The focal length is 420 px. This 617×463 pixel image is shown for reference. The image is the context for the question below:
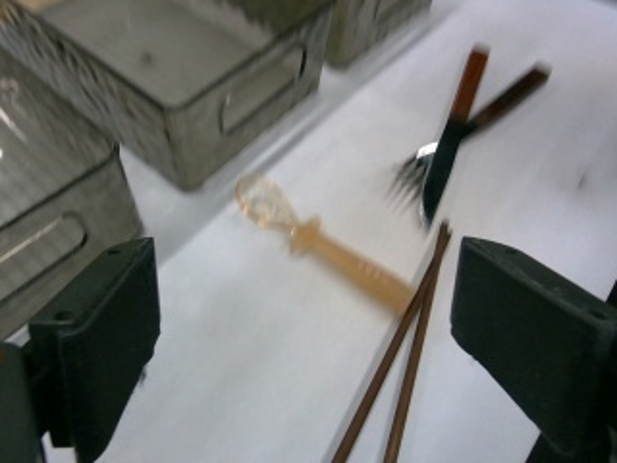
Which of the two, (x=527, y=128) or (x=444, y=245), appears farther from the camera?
(x=527, y=128)

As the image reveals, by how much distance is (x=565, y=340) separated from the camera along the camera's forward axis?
0.072 metres

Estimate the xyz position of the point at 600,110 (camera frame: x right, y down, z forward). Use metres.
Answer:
(0.242, -0.101, 0.368)

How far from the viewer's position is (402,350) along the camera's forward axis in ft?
0.787

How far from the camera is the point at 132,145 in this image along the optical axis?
10.87 inches

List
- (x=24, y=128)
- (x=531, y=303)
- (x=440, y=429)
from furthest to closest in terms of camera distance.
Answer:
(x=24, y=128), (x=440, y=429), (x=531, y=303)

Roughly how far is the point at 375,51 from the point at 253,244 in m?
0.225

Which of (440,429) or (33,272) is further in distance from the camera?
(440,429)

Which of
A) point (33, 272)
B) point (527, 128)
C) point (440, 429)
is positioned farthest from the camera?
point (527, 128)

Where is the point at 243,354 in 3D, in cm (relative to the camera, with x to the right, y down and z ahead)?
(-3.6, 6.7, 22.7)

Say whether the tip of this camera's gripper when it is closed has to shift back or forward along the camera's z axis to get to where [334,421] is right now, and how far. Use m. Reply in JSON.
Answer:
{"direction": "forward", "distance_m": 0.103}

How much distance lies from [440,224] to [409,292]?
6.0cm

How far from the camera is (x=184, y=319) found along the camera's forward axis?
9.16 inches

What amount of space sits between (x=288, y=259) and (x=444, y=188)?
0.124 metres

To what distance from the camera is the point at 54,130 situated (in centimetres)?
25.7

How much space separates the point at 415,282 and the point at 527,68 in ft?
0.829

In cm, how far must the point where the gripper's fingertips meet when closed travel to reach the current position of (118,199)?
14.5

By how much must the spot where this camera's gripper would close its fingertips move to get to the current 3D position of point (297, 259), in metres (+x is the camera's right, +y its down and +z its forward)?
(-0.008, 0.011, 0.148)

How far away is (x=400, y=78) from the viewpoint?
363 millimetres

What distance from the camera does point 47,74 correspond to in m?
0.295

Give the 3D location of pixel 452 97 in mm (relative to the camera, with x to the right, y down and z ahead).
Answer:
(118, -111, 357)

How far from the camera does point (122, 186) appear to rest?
0.211 meters

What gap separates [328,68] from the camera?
1.180 feet

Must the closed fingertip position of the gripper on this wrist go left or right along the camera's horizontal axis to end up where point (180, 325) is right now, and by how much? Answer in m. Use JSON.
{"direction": "left", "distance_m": 0.073}

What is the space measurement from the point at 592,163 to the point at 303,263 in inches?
9.51

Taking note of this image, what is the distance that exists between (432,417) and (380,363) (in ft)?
0.120
